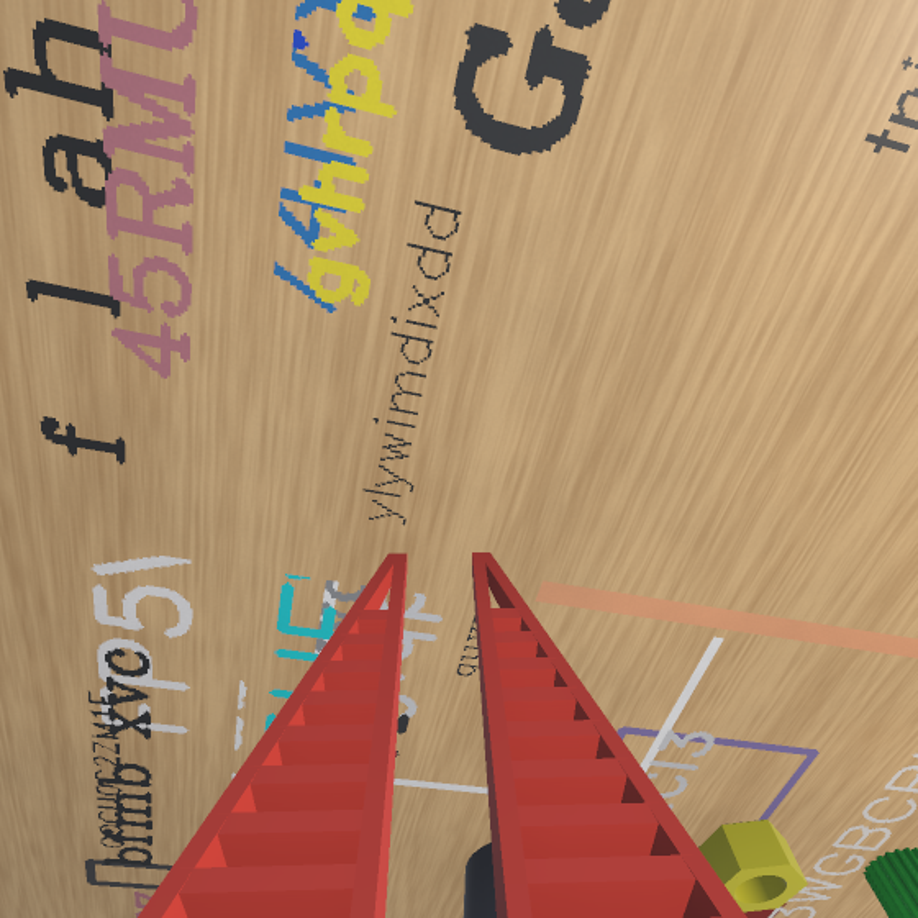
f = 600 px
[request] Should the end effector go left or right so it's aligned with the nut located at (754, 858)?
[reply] I'm going with right.
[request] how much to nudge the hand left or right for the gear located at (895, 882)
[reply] 0.19 meters to the right, more or less.
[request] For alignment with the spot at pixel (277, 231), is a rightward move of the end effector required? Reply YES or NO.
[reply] NO
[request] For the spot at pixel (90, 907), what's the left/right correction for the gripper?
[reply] It's 0.15 meters to the left.
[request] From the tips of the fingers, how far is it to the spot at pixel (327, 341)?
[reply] About 0.06 meters from the spot at pixel (327, 341).
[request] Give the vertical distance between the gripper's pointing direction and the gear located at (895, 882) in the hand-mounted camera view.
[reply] Looks like 0.17 meters down.
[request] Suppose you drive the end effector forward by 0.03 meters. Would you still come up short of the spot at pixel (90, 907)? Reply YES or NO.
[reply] NO
